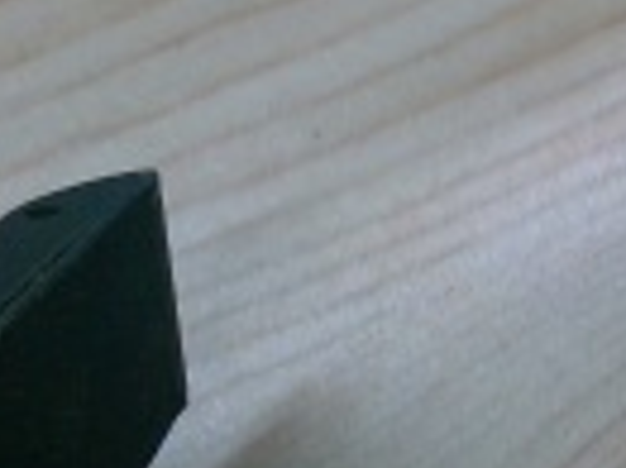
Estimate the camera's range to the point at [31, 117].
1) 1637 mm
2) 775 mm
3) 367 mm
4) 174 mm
4
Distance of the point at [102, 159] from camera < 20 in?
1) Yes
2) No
1
